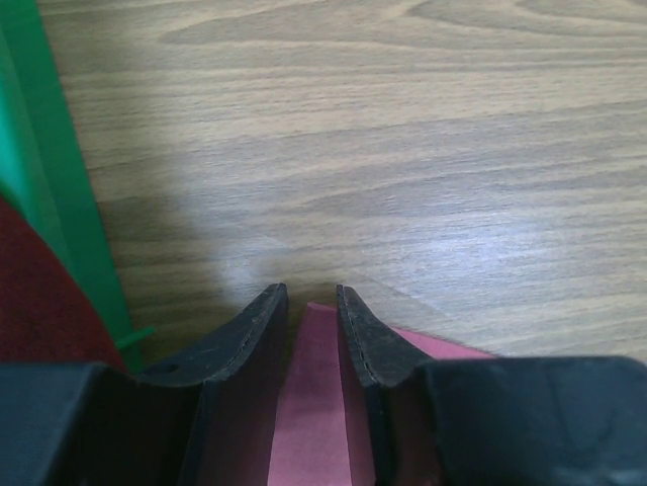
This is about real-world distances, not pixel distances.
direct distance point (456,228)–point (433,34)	7.8 centimetres
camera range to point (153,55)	15.4 centimetres
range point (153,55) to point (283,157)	6.5 centimetres
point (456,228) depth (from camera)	15.7 centimetres
